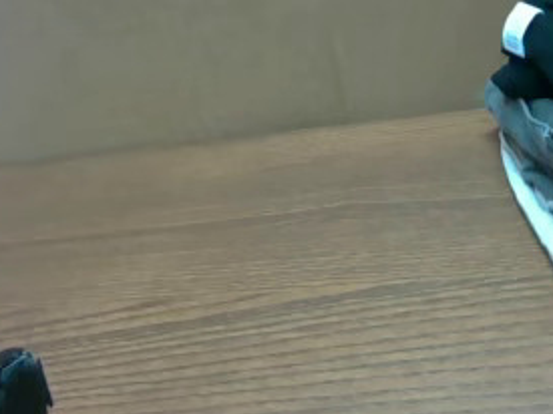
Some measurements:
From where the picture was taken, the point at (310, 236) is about 48.2cm away.
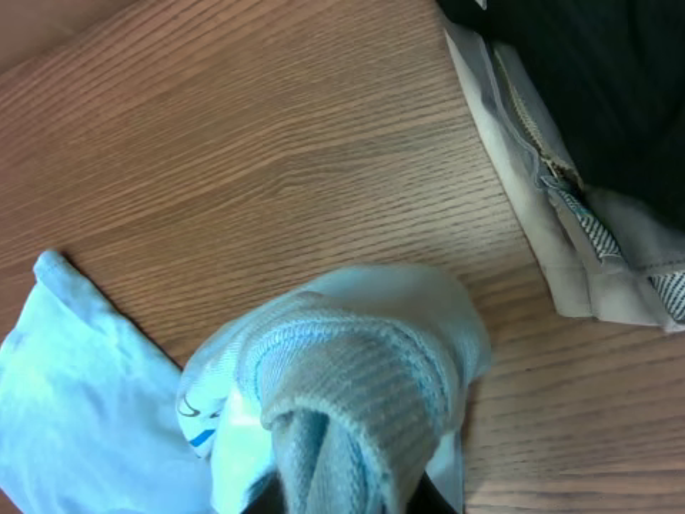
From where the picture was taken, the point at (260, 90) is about 31.5cm away.
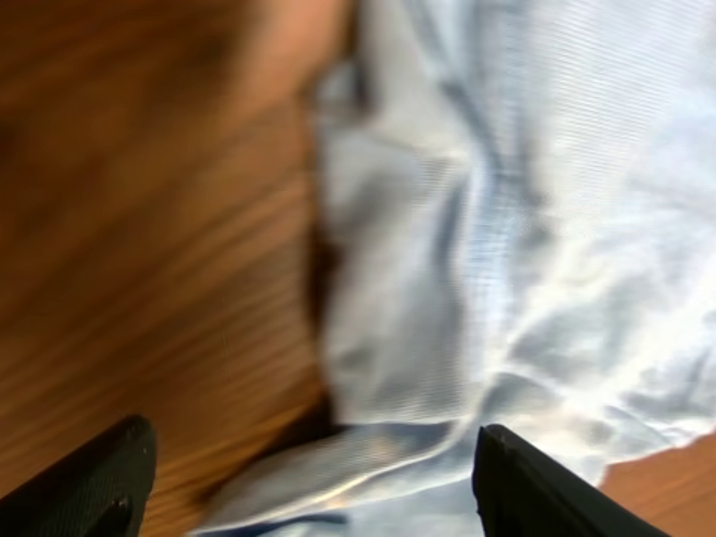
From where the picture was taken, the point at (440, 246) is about 14.6cm away.
